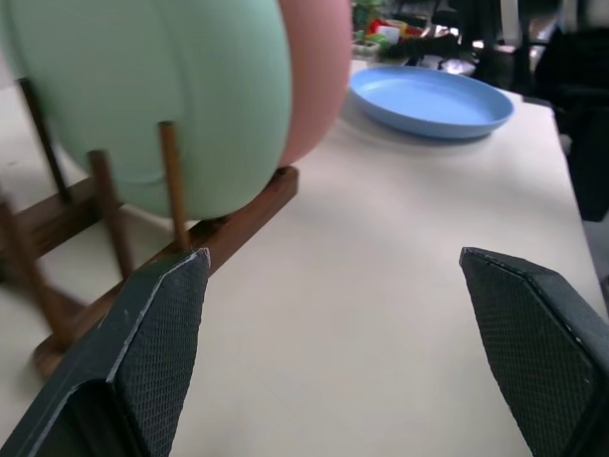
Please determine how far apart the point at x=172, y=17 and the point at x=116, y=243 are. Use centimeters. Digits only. 9.8
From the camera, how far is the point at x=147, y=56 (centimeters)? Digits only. 16.6
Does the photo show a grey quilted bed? No.
